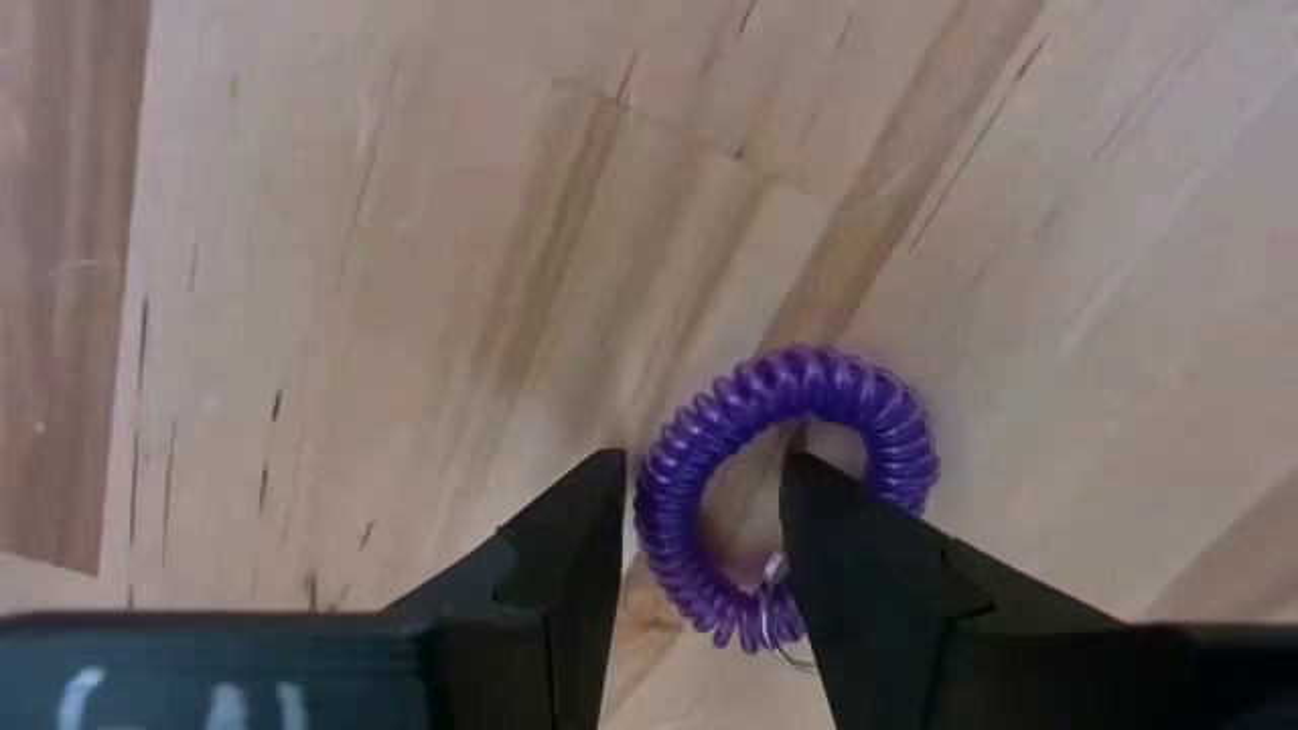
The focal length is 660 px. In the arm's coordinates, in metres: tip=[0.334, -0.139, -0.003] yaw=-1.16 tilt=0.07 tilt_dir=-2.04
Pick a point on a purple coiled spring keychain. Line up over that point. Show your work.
Purple coiled spring keychain: pixel (676, 485)
Spot straight below the gripper: (715, 486)
Offset right in the image: about -0.008 m
Offset up in the image: about 0.008 m
Image right, in the arm's axes = (cos(yaw), sin(yaw)) = (cos(-1.16), sin(-1.16)) = (0.399, -0.917)
Image up, in the arm's axes = (-sin(yaw), cos(yaw)) = (0.917, 0.399)
Move = offset right * image right + offset up * image up = -0.008 * (0.399, -0.917) + 0.008 * (0.917, 0.399) = (0.004, 0.011) m
Target = tip + move = (0.334, -0.139) + (0.004, 0.011) = (0.338, -0.128) m
Distance to move = sqrt(0.004^2 + 0.011^2) = 0.012 m
Lined up already (within 0.02 m)? 0.012 < 0.02, so yes
